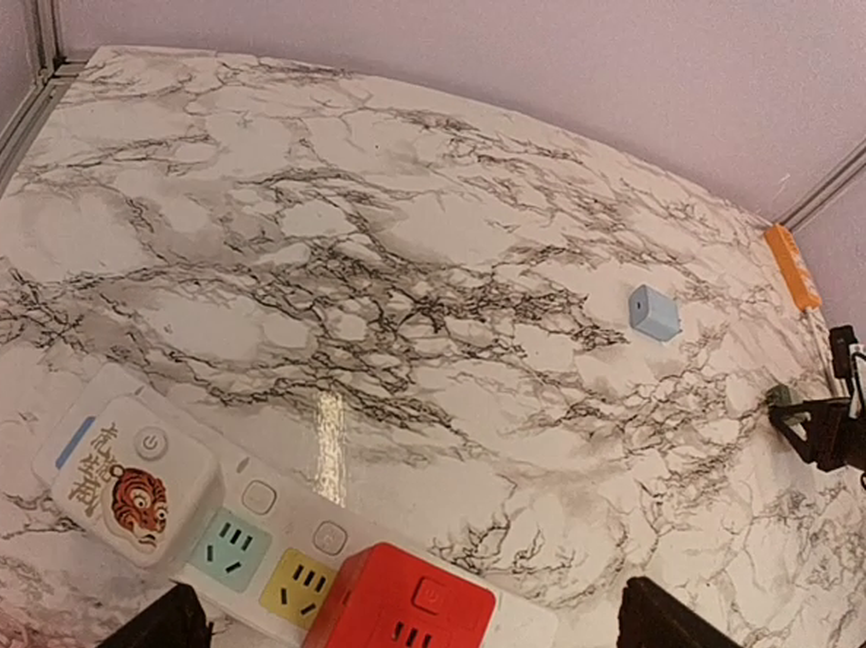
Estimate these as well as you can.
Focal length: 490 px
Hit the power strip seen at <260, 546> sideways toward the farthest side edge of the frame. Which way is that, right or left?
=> right
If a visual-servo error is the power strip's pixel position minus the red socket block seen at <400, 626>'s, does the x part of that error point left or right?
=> left
